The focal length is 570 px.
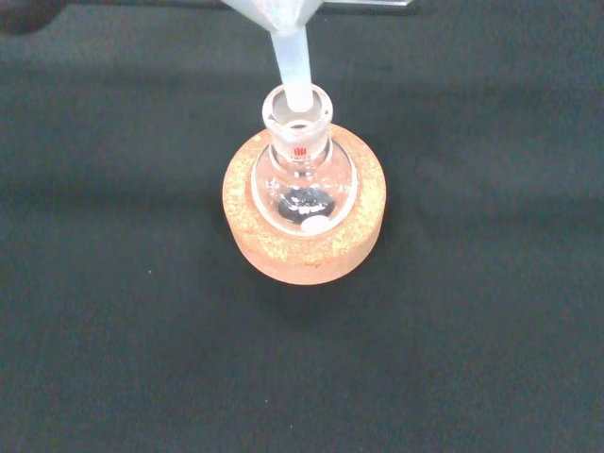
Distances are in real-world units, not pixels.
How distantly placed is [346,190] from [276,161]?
1.53 inches

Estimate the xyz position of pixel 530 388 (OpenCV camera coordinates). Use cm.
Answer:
(10.2, 7.3, 26.3)

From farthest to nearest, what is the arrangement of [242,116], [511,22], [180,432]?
[511,22] > [242,116] > [180,432]

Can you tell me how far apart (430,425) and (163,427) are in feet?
0.391

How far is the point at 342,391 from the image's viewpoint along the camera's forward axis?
0.265 metres

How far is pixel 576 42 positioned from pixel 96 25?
0.287 m

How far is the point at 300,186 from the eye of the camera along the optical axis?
10.03 inches

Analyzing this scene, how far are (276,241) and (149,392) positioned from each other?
0.297 ft

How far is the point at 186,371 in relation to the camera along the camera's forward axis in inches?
10.63

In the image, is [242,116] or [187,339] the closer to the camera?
[187,339]

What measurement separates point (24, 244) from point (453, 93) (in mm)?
246

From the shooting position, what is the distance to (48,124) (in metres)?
0.328

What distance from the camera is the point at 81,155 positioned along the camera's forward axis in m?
0.319

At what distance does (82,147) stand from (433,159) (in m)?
0.193

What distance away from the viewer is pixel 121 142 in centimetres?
32.2

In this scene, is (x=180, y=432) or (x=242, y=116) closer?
(x=180, y=432)

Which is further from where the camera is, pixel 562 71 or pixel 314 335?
pixel 562 71

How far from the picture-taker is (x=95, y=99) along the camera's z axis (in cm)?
33.4

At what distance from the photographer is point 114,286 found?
0.944 feet

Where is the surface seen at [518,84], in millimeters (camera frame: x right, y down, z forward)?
(122, -82, 331)

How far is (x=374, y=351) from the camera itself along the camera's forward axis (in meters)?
0.272

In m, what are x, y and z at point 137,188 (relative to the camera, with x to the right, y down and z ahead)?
(-0.090, -0.021, 0.310)

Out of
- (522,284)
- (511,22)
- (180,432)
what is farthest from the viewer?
(511,22)
